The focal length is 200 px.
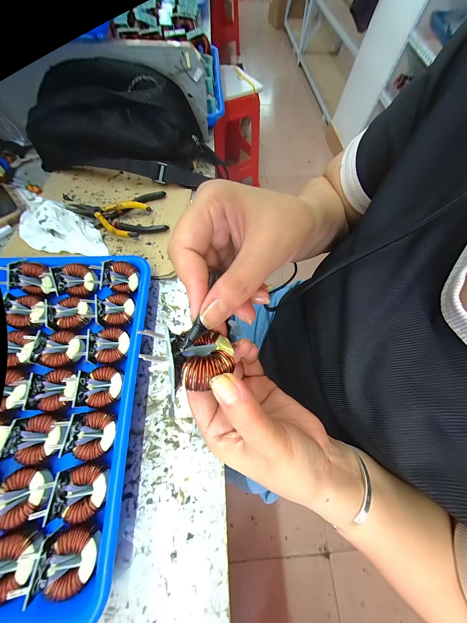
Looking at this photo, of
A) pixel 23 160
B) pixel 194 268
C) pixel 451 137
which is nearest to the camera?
pixel 194 268

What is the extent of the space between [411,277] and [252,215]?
13.1 centimetres

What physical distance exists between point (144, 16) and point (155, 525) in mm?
1148

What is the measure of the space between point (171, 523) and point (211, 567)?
0.158 feet

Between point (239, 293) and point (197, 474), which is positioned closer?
point (239, 293)

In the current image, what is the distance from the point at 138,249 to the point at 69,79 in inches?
11.82

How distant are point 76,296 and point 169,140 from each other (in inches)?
11.76

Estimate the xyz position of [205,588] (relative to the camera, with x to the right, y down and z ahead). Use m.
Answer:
(-0.024, 0.236, 0.173)

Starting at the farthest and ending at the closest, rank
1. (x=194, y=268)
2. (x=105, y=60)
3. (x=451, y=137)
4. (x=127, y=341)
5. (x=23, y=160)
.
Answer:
(x=23, y=160) > (x=105, y=60) > (x=127, y=341) > (x=451, y=137) > (x=194, y=268)

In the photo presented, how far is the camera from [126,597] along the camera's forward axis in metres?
0.170

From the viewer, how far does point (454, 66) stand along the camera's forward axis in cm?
13.9

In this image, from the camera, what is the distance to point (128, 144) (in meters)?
0.338

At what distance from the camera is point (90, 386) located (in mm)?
209

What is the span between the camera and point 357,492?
0.148 m

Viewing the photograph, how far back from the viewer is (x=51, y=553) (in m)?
0.158

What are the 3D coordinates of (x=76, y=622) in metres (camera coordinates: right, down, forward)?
(-0.113, 0.224, 0.146)

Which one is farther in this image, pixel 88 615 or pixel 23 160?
pixel 23 160

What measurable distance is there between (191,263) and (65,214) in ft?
0.998

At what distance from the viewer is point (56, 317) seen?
235mm

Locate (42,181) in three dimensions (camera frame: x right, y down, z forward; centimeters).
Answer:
(-34.2, -23.2, 36.3)

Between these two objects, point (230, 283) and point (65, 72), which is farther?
point (65, 72)

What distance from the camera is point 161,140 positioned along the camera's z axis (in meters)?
0.343

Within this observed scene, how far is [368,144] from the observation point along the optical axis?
0.687 feet
